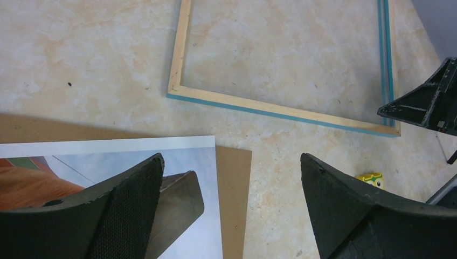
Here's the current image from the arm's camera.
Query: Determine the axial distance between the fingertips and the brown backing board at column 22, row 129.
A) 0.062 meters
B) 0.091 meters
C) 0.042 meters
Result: B)
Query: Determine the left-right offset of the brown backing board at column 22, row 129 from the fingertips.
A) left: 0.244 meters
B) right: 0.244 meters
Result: A)
